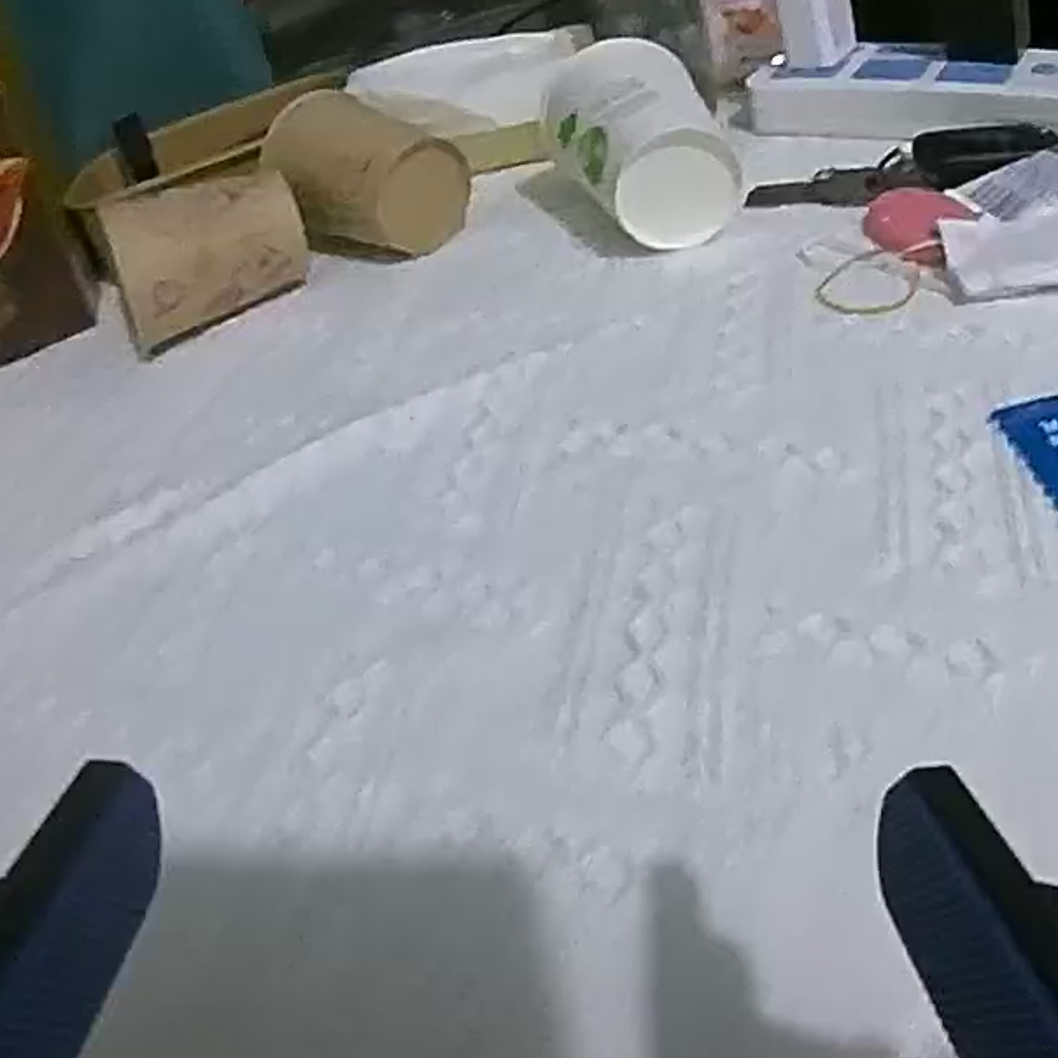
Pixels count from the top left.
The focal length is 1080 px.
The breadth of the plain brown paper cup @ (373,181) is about 6.2 cm.
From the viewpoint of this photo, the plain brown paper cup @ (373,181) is 45.6 cm away.
